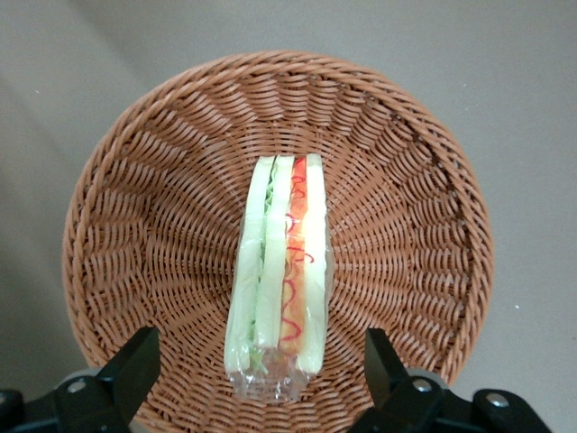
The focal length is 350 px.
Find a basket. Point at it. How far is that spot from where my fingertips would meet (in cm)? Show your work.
Where the fingertips would meet: at (264, 333), depth ~ 16.3 cm
Basket: at (157, 205), depth ~ 27.4 cm
Forward = object depth - fingertip depth = 27.4 - 16.3 = 11.1 cm
Right of the fingertips ~ -9.3 cm
Down from the fingertips ~ -6.5 cm
Distance = sqrt(forward**2 + right**2 + down**2) = sqrt(11.1**2 + (-9.3)**2 + (-6.5)**2) = 15.9 cm
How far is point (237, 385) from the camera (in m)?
0.167
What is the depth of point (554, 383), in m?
0.312
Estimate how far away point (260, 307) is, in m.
0.177
